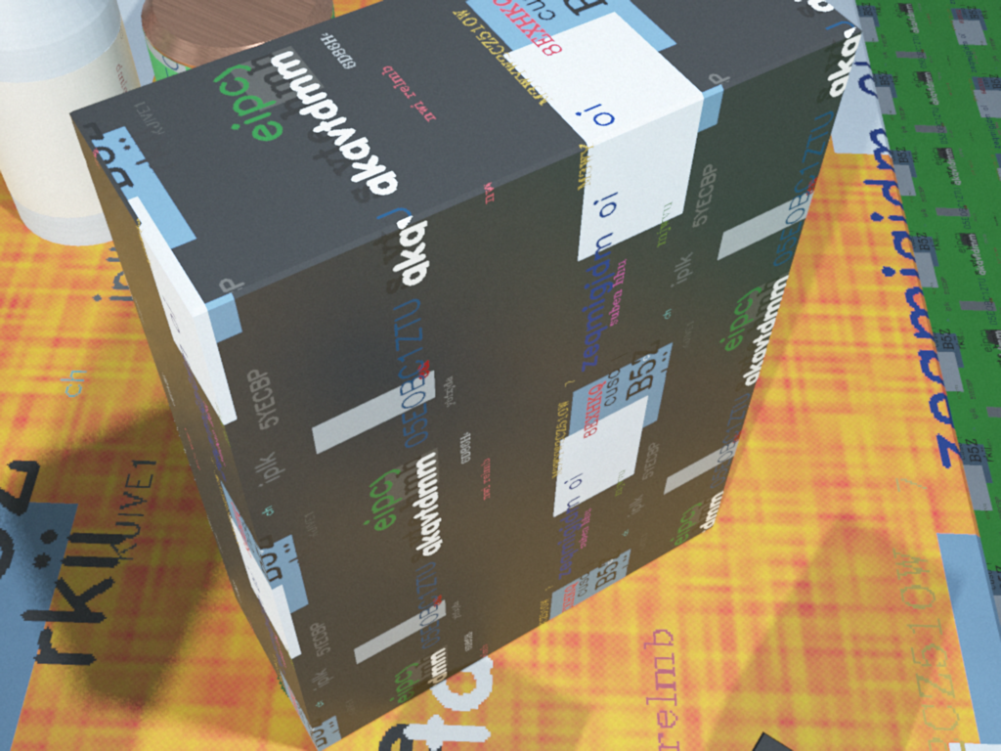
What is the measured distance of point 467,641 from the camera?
35.0cm

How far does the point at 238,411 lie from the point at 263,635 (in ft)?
0.467

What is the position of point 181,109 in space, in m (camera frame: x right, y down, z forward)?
(-0.058, -0.048, 0.222)

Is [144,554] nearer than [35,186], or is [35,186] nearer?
[144,554]

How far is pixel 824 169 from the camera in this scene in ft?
1.622

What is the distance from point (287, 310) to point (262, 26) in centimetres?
15.4

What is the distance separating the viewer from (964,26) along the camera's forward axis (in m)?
1.794

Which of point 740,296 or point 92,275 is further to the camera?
point 92,275

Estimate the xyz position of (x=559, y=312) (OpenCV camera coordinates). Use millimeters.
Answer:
(12, -13, 252)

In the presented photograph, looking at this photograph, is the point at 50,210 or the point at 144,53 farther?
the point at 144,53

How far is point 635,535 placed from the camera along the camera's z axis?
0.362 metres

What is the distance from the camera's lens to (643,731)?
353 millimetres

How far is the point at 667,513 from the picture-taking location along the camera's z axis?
0.364m

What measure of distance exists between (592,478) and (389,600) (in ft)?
0.199

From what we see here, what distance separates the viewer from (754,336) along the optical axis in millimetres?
311

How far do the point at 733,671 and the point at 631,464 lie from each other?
0.271 ft

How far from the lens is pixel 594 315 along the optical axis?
26.1 cm
